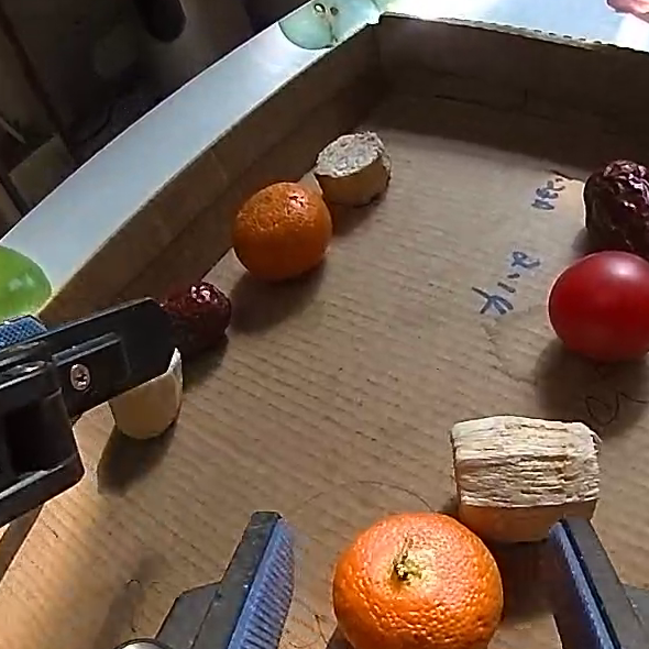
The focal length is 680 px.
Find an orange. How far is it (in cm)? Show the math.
Pixel: (416, 584)
Edge pixels: (333, 596), (502, 596)
Size in pixels = 502 - 333 = 169 px
Actual size ≈ 3.4 cm
Depth = focal length * actual size / size in pixels = 680 * 3.4 / 169 = 13.7 cm
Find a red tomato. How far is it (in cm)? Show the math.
Pixel: (605, 301)
Edge pixels: (609, 250), (609, 361)
Size in pixels = 361 - 250 = 111 px
Actual size ≈ 2.9 cm
Depth = focal length * actual size / size in pixels = 680 * 2.9 / 111 = 17.8 cm
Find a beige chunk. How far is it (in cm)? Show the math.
Pixel: (526, 475)
Edge pixels: (456, 482), (599, 473)
Size in pixels = sqrt((599 - 456)^2 + (482 - 473)^2) = 143 px
Actual size ≈ 3.1 cm
Depth = focal length * actual size / size in pixels = 680 * 3.1 / 143 = 14.7 cm
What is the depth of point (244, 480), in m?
0.181
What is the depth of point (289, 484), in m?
0.178
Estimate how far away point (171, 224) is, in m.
0.222
